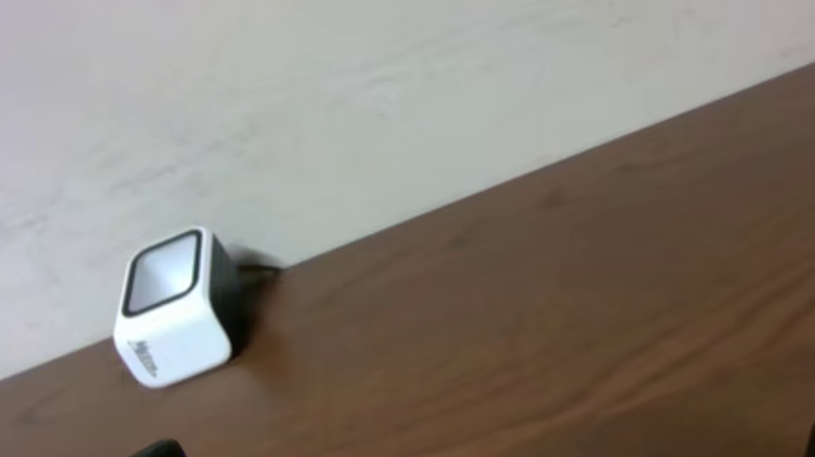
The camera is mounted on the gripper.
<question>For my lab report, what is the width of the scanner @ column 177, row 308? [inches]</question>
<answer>4.4 in</answer>
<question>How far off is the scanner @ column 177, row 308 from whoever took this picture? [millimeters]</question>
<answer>It's roughly 473 mm from the lens.</answer>
